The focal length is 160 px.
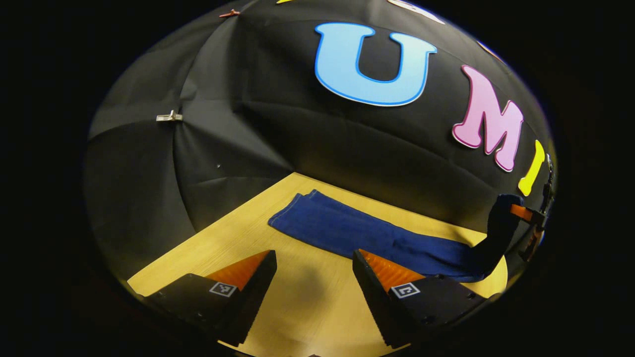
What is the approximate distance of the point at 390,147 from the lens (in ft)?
1.25

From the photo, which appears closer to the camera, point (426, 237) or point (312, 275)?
point (312, 275)

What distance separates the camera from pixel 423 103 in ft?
0.88

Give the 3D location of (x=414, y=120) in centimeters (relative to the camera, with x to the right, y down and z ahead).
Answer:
(23.4, -16.8, 30.4)

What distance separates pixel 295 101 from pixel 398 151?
1.060 ft

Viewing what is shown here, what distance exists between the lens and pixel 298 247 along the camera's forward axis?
1.028ft

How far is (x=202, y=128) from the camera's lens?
0.41 m

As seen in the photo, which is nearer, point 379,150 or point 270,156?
point 379,150

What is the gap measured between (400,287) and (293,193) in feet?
1.52

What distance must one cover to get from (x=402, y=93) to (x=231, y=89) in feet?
1.72

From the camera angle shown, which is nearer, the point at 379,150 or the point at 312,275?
the point at 312,275

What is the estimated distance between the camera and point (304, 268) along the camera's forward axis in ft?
0.88

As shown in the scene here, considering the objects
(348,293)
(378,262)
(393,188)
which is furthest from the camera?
(393,188)

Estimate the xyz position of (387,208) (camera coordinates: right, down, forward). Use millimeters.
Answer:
(250, 108, 523)

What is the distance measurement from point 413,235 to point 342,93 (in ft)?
1.57

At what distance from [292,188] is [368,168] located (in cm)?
26.0

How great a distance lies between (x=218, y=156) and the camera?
0.49 metres

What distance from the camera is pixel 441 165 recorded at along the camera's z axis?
341 mm

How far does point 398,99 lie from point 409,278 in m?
0.38

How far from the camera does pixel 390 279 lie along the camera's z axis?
0.273 ft

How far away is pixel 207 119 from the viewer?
1.354 ft

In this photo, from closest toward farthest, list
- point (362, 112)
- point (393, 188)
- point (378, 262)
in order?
1. point (378, 262)
2. point (362, 112)
3. point (393, 188)

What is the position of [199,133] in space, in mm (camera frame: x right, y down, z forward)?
(-409, -190, 414)
